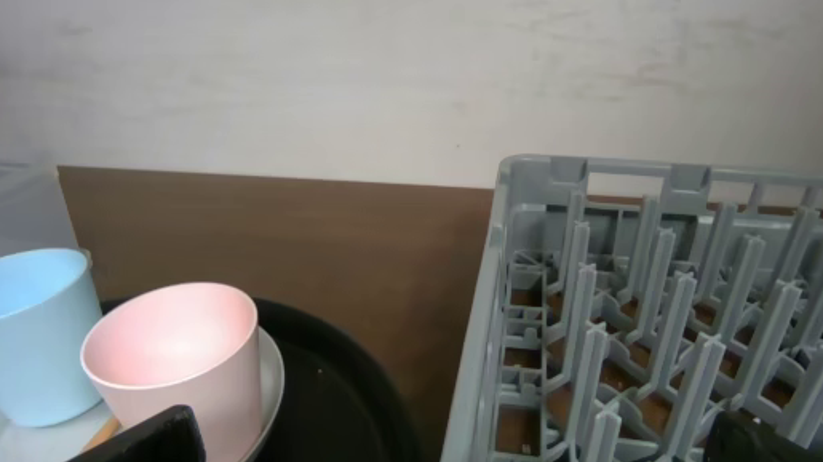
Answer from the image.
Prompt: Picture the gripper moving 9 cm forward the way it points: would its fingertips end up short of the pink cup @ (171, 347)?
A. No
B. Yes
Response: B

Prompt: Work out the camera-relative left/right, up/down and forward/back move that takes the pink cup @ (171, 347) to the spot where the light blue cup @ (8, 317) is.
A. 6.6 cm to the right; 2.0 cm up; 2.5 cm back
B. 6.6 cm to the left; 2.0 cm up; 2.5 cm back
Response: B

